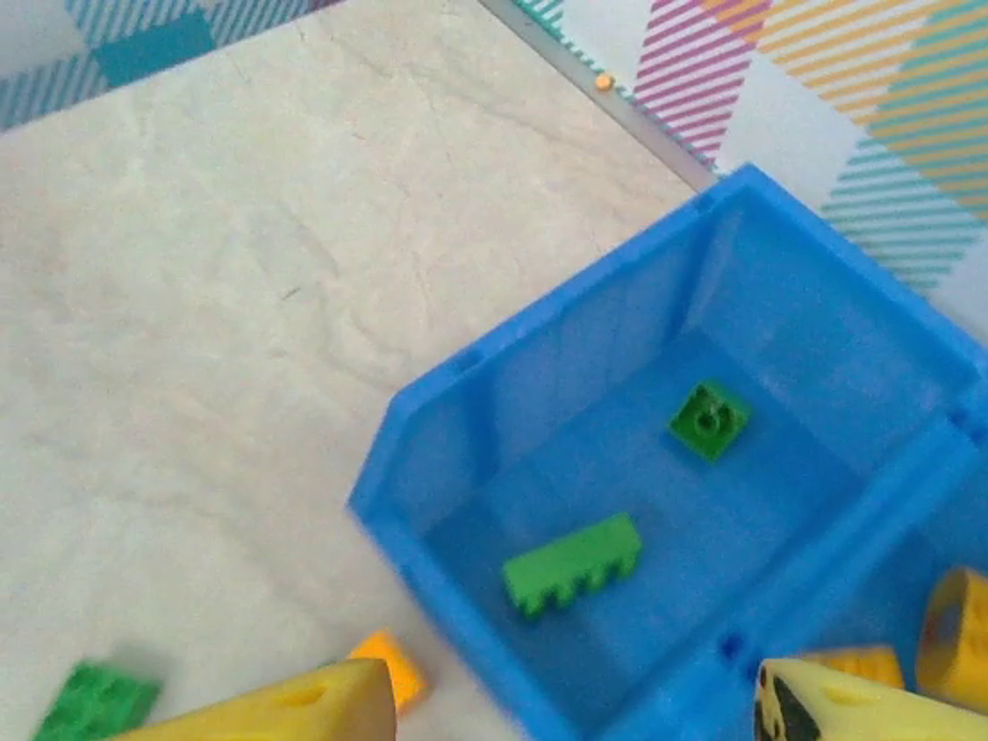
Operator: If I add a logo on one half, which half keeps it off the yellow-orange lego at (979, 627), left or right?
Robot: Left.
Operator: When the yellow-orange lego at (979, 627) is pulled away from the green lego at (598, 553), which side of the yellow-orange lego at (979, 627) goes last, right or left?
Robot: Left.
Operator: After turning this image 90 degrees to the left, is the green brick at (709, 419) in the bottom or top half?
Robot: Top.
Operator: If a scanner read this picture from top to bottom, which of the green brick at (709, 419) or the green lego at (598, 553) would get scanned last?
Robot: The green lego.
